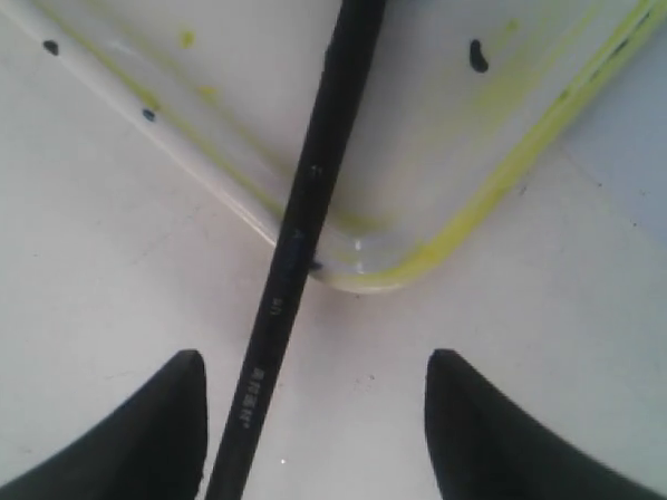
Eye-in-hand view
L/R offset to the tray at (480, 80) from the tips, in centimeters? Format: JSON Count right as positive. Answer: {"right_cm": 5.2}
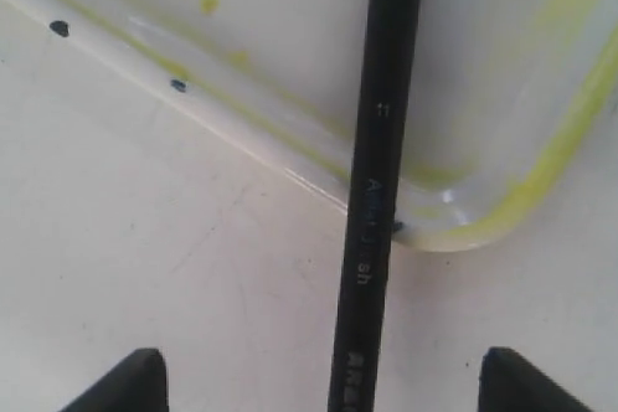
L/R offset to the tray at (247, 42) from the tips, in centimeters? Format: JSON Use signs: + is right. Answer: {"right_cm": -2.1}
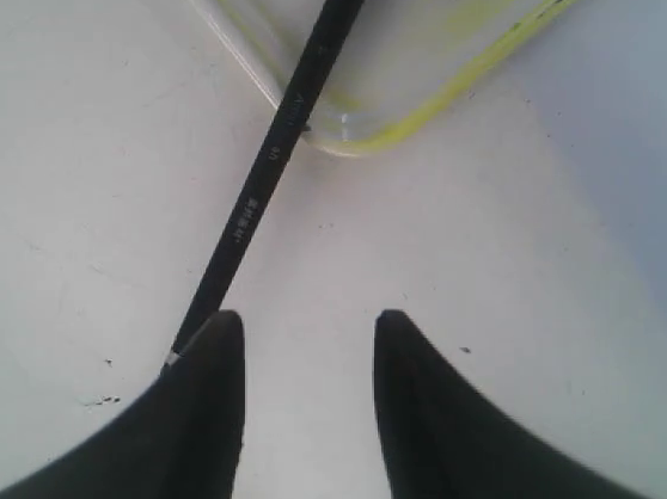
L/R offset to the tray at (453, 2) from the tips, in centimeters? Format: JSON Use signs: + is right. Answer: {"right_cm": 5.8}
